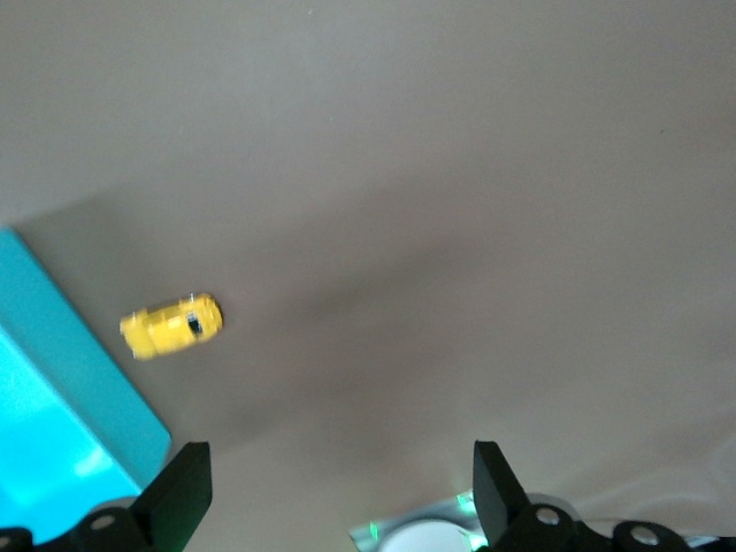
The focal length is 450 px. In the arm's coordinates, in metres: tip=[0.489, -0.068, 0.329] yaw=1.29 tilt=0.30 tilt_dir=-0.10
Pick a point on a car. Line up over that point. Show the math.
Car: pixel (171, 326)
Spot straight below the gripper: (342, 224)
Gap right in the picture ≈ -0.183 m
Gap up in the picture ≈ -0.092 m
Picture right, in the arm's axes = (cos(yaw), sin(yaw)) = (cos(1.29), sin(1.29)) = (0.277, 0.961)
Picture up, in the arm's axes = (-sin(yaw), cos(yaw)) = (-0.961, 0.277)
Move = gap right · picture right + gap up · picture up = -0.183 · (0.277, 0.961) + (-0.092) · (-0.961, 0.277) = (0.038, -0.201) m
Target = tip + move = (0.489, -0.068) + (0.038, -0.201) = (0.527, -0.269) m
Distance to move = √(0.038² + (-0.201)²) = 0.205 m
Already lined up (within 0.02 m)? 0.205 ≥ 0.02, so no
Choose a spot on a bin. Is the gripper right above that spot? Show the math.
Bin: pixel (83, 370)
Spot straight below the gripper: (342, 224)
Gap right in the picture ≈ -0.269 m
Gap up in the picture ≈ -0.125 m
Picture right, in the arm's axes = (cos(yaw), sin(yaw)) = (cos(1.29), sin(1.29)) = (0.277, 0.961)
Picture up, in the arm's axes = (-sin(yaw), cos(yaw)) = (-0.961, 0.277)
Move = gap right · picture right + gap up · picture up = -0.269 · (0.277, 0.961) + (-0.125) · (-0.961, 0.277) = (0.046, -0.293) m
Target = tip + move = (0.489, -0.068) + (0.046, -0.293) = (0.535, -0.361) m
Distance to move = √(0.046² + (-0.293)²) = 0.297 m
Lined up (within 0.02 m)? 0.297 ≥ 0.02, so no
